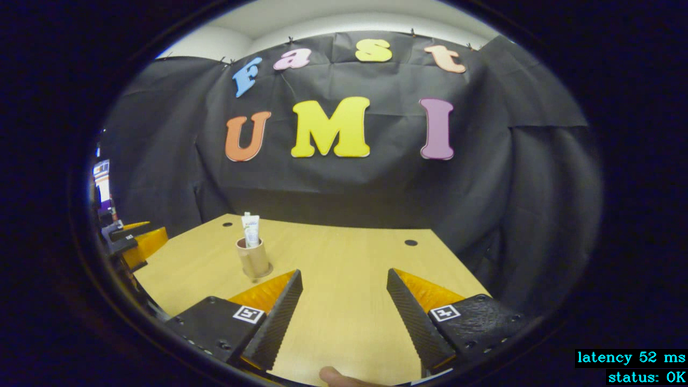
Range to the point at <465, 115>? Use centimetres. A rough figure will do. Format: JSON {"result_cm": 48}
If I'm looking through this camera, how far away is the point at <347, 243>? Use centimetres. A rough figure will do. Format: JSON {"result_cm": 63}
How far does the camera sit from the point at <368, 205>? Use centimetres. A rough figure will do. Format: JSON {"result_cm": 68}
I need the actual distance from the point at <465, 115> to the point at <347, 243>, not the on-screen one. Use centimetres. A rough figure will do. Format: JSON {"result_cm": 75}
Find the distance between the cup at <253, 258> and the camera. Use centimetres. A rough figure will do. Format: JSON {"result_cm": 37}
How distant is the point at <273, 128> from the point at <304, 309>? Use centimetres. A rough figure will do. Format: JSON {"result_cm": 77}
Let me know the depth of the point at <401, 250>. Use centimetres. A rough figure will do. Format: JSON {"result_cm": 56}
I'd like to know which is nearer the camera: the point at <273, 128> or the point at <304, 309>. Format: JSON {"result": "point at <304, 309>"}
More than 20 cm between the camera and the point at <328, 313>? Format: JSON {"result": true}
